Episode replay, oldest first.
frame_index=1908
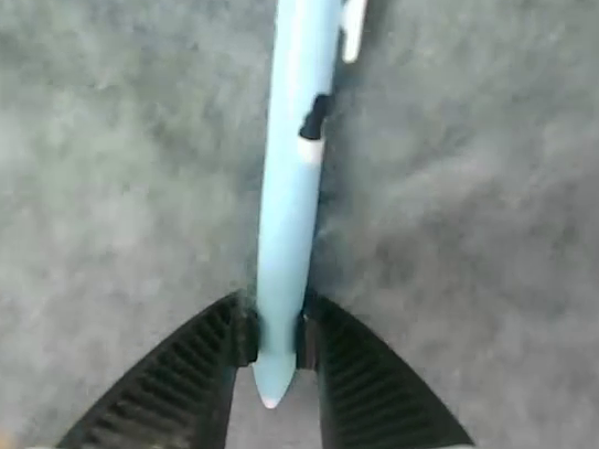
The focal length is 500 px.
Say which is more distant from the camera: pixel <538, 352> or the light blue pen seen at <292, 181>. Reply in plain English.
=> Of pixel <538, 352> and the light blue pen seen at <292, 181>, the camera is farther from pixel <538, 352>.
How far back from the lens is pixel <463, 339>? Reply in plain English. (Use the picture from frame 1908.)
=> Along the camera's viewing axis, pixel <463, 339> is 0.117 meters out.
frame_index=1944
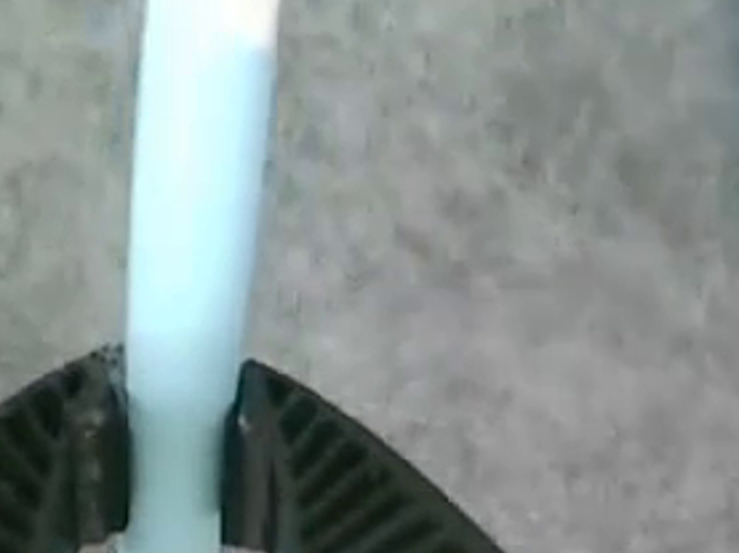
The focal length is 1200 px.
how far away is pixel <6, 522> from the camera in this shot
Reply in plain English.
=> In camera coordinates, pixel <6, 522> has a depth of 0.101 meters.
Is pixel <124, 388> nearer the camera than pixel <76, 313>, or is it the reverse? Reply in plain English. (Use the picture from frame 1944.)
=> Weighing pixel <124, 388> against pixel <76, 313> for camera distance, the nearer is pixel <124, 388>.
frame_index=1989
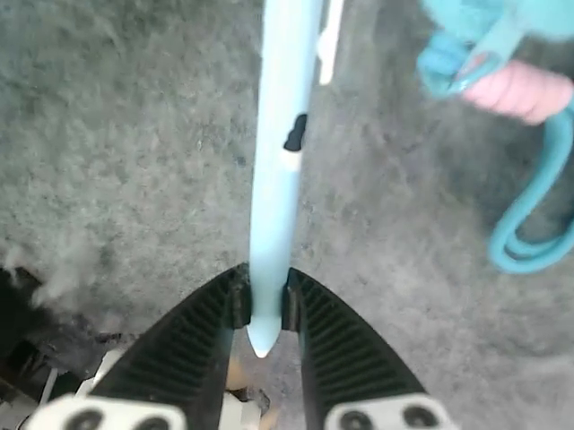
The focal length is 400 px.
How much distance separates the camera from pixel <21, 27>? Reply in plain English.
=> Pixel <21, 27> lies at roughly 0.139 meters from the camera.
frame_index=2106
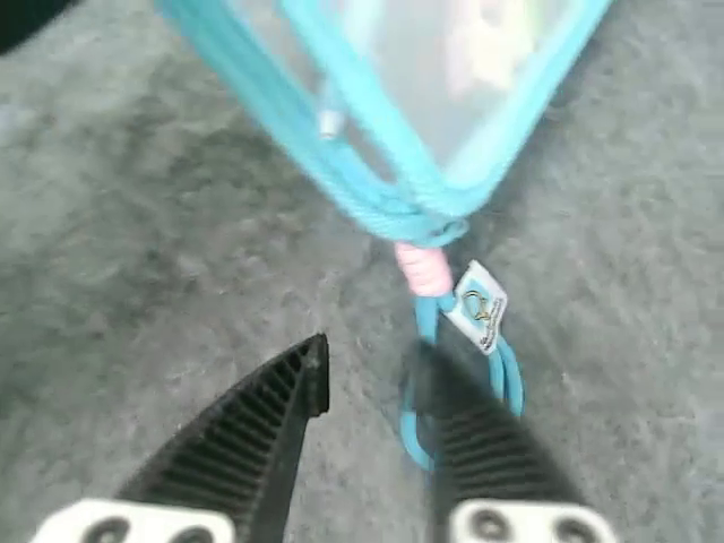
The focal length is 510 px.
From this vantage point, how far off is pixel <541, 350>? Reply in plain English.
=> Pixel <541, 350> lies at roughly 0.218 meters from the camera.
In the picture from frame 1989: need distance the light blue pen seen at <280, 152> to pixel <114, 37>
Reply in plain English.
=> Pixel <114, 37> lies at a distance from the light blue pen seen at <280, 152> of about 0.086 meters.
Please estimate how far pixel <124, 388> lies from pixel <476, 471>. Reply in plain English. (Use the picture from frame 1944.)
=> Measured point to point, pixel <124, 388> and pixel <476, 471> are 0.109 meters apart.
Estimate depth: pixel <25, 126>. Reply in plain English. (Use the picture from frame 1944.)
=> The depth of pixel <25, 126> is 0.182 meters.
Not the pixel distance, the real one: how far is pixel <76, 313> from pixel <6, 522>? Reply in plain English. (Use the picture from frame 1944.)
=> As the crow flies, pixel <76, 313> to pixel <6, 522> is 0.100 meters.
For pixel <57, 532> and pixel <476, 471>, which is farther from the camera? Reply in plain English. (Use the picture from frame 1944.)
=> Of pixel <57, 532> and pixel <476, 471>, the one with the larger depth is pixel <476, 471>.
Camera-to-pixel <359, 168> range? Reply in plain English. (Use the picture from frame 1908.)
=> The depth of pixel <359, 168> is 0.100 meters.
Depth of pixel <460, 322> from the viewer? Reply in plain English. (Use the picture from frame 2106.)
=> Along the camera's viewing axis, pixel <460, 322> is 0.210 meters out.
